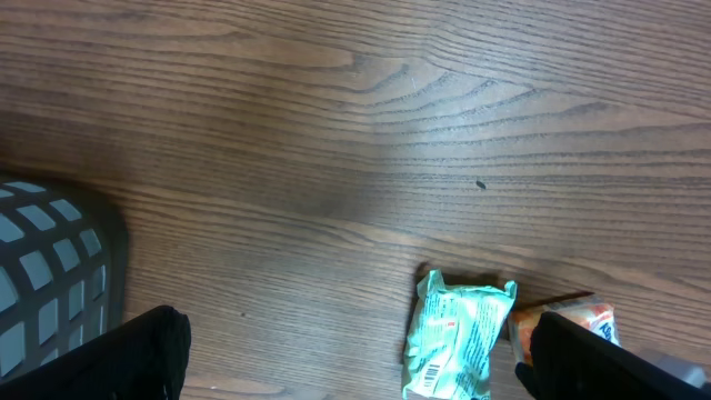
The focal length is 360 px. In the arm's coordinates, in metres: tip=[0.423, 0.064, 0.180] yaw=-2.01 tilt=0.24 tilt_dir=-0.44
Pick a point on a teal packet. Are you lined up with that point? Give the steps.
Teal packet: at (460, 311)
Spot straight below the gripper: (356, 194)
Offset right in the picture ≈ 0.078 m
Offset up in the picture ≈ -0.084 m
Picture right, in the arm's axes = (cos(yaw), sin(yaw)) = (cos(-2.01), sin(-2.01)) = (-0.425, -0.905)
Picture up, in the arm's axes = (-sin(yaw), cos(yaw)) = (0.905, -0.425)
Move = offset right × picture right + offset up × picture up = 0.078 × (-0.425, -0.905) + (-0.084) × (0.905, -0.425) = (-0.109, -0.035) m
New position = tip + move = (0.423, 0.064) + (-0.109, -0.035) = (0.314, 0.029) m
Distance to move = √((-0.109)² + (-0.035)²) = 0.114 m
Lined up (within 0.02 m)? 0.114 ≥ 0.02, so no
